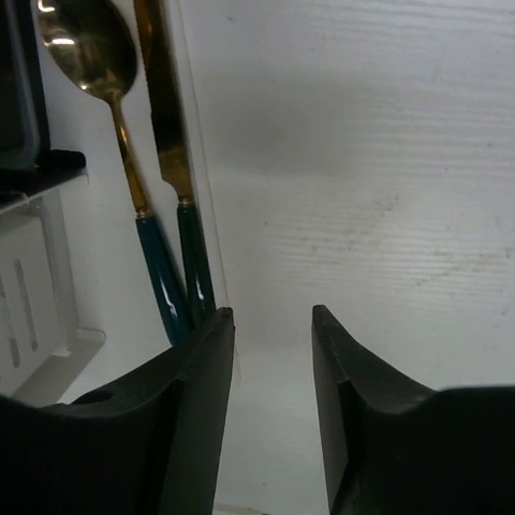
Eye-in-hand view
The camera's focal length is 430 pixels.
How much farther forward along the gripper's pointing direction is the spoon at (86, 34) than the fingertips?
a. 10.4 centimeters b. 5.5 centimeters
-> a.
left or right of the jaws: the spoon at (86, 34)
a. left b. right
-> a.
